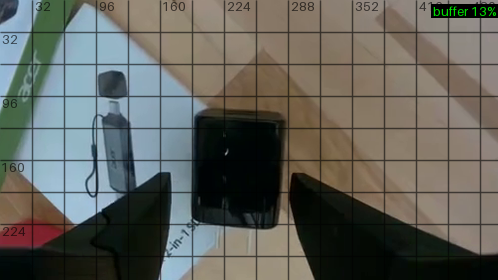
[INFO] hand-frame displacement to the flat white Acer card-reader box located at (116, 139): Left 49 mm, up 3 mm, forward 38 mm.
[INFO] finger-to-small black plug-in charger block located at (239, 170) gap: 7 mm.
